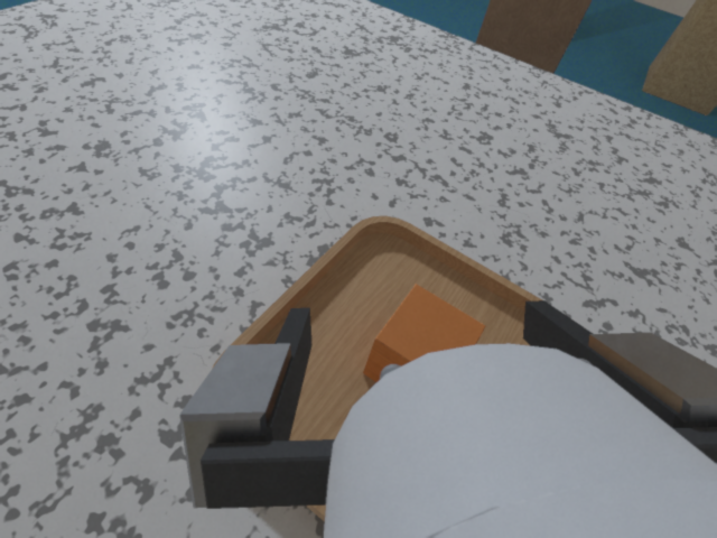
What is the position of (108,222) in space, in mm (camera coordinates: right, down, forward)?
(-178, -33, 291)

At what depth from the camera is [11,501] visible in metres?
0.188

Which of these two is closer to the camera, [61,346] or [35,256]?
[61,346]

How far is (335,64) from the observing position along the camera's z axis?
0.470 meters

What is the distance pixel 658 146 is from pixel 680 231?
0.460ft

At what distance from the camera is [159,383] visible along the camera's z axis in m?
0.228

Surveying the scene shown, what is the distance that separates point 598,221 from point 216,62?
415 millimetres

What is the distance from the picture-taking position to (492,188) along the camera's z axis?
372mm

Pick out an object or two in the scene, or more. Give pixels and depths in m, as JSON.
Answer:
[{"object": "cube", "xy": [420, 332], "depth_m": 0.215}]

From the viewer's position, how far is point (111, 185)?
1.026ft

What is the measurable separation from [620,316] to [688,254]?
0.116 meters

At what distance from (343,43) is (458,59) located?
147 millimetres

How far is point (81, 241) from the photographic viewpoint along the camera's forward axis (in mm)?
278

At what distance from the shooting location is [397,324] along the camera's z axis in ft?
0.710

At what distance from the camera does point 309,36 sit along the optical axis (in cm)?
50.3

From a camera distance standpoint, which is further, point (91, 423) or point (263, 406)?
point (91, 423)

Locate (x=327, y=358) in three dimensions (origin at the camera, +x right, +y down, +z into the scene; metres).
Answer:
(-0.019, 0.054, 0.248)

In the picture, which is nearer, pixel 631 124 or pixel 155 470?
pixel 155 470
